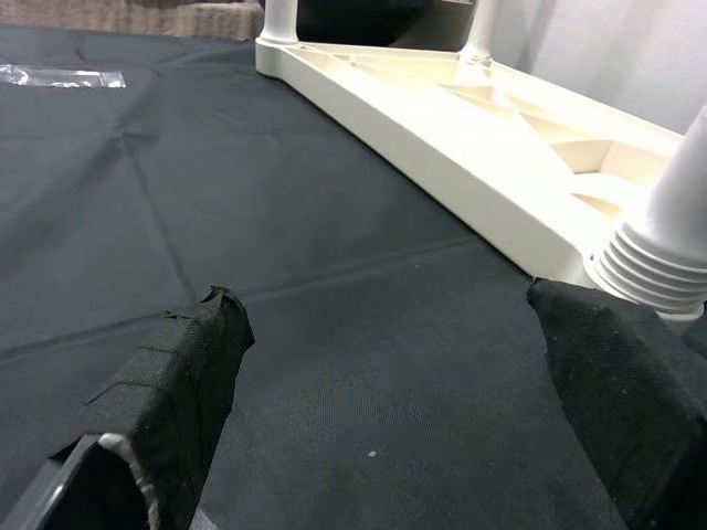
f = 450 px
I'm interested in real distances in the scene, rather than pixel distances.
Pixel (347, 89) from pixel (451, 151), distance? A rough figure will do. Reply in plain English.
Just about 144mm.
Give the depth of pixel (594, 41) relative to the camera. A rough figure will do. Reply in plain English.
It's roughly 691mm from the lens.
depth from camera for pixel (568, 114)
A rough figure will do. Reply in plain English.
Roughly 551mm from the viewpoint.
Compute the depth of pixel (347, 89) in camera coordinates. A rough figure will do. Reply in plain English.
It's about 419mm away.
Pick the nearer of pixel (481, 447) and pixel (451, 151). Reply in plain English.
Pixel (481, 447).
